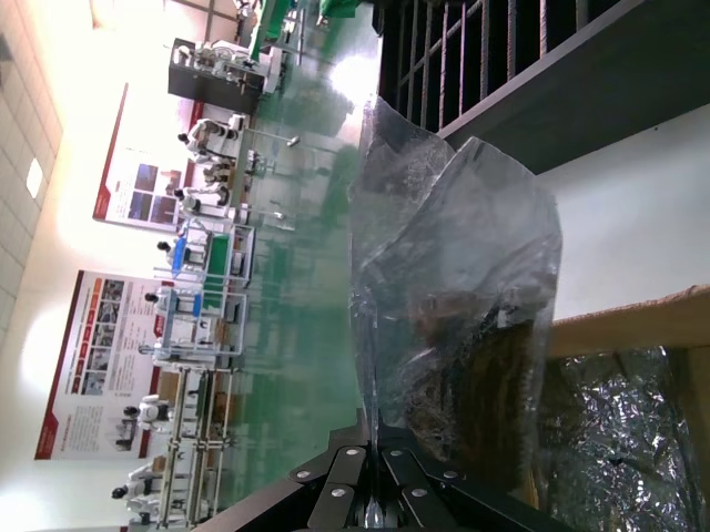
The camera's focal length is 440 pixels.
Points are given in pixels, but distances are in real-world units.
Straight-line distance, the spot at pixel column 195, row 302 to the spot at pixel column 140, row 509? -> 9.9 feet
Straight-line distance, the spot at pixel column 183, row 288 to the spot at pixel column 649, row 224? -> 23.1 feet
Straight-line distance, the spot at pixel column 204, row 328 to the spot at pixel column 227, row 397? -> 3.9 feet
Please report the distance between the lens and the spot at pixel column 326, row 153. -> 14.1 feet
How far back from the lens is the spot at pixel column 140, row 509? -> 20.0 feet
